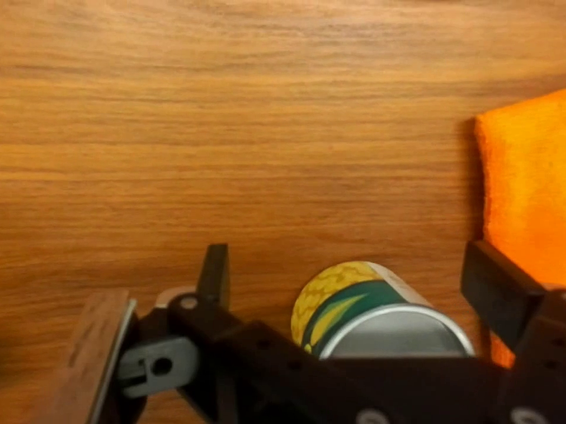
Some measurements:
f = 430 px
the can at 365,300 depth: 15.8 centimeters.
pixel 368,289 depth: 17.0 centimeters.
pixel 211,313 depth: 11.0 centimeters.
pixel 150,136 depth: 19.8 centimeters.
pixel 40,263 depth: 20.2 centimeters.
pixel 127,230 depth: 20.4 centimeters.
